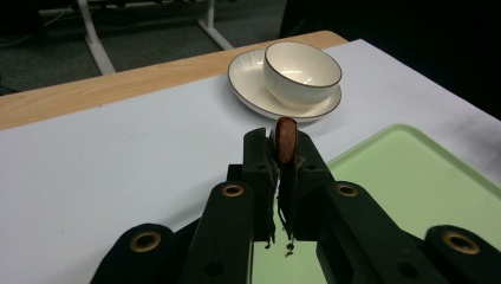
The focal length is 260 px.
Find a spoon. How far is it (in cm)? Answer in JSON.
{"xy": [286, 139], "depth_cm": 9.2}
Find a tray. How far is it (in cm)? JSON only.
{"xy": [414, 178], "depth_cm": 34.4}
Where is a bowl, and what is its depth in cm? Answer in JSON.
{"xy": [301, 71], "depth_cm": 41.0}
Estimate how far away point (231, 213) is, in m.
0.06
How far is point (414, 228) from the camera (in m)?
0.29
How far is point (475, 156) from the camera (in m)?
0.40
